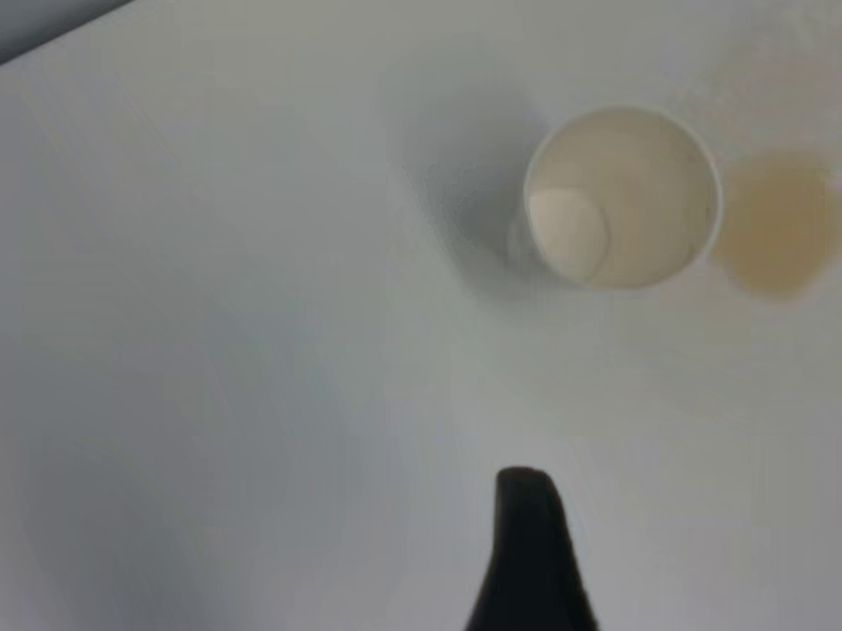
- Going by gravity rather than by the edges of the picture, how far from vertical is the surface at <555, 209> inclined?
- 86 deg
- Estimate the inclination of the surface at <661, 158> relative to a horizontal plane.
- 85 deg
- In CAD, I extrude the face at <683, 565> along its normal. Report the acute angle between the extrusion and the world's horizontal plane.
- 90 deg
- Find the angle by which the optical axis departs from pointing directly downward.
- 7 deg
